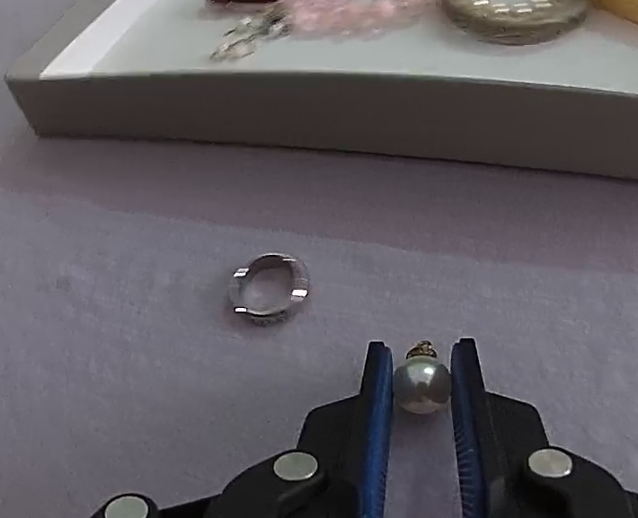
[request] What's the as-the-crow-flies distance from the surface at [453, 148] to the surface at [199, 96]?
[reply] The distance is about 8.6 cm.
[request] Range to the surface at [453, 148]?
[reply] Around 16.3 cm.
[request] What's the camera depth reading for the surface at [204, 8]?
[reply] Somewhere near 27.4 cm.
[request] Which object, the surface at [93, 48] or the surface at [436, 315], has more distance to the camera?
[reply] The surface at [93, 48] sits farther back.
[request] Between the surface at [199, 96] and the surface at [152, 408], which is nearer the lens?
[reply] I'd say the surface at [152, 408].
